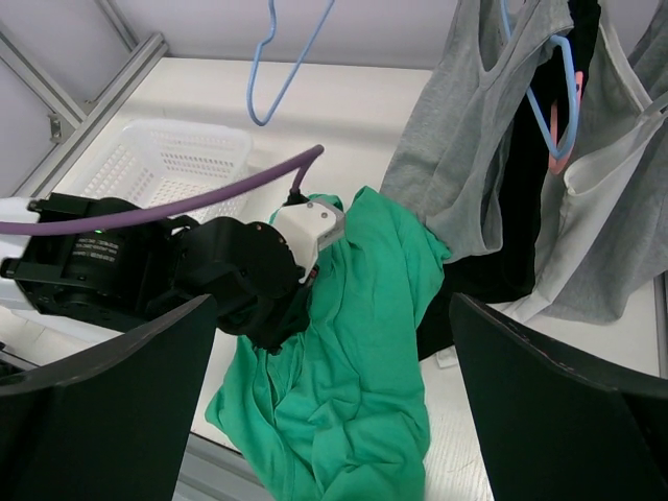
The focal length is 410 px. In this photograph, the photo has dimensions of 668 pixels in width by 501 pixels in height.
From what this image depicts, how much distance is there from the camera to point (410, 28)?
0.738 meters

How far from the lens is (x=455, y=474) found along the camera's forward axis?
16.64 inches

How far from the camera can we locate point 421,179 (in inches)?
21.00

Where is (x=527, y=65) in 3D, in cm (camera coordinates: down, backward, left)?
(-11.3, -24.0, -11.4)

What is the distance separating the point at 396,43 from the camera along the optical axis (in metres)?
0.771

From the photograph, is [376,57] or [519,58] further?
[376,57]

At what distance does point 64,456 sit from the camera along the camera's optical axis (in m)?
0.068

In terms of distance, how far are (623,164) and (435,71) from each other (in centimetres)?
24.5

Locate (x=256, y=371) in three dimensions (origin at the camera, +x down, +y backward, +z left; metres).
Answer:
(0.140, -0.495, 0.096)

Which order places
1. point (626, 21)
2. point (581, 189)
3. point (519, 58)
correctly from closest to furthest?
point (519, 58), point (581, 189), point (626, 21)

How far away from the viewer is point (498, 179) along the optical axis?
1.179 ft

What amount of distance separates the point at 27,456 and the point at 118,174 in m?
0.707

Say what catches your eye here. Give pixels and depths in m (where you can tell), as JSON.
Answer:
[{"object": "purple cable", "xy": [158, 214]}, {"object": "black garment", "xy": [533, 230], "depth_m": 0.380}, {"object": "white garment", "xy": [616, 177], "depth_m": 0.317}, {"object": "empty blue hanger", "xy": [251, 92]}, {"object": "basket", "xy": [167, 157], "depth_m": 0.699}]

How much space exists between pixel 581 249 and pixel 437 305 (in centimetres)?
16.7

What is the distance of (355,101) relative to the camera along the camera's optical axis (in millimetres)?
752

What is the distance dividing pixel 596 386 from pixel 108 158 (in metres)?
0.739

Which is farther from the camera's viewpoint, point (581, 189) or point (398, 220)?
point (398, 220)

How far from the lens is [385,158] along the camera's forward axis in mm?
666
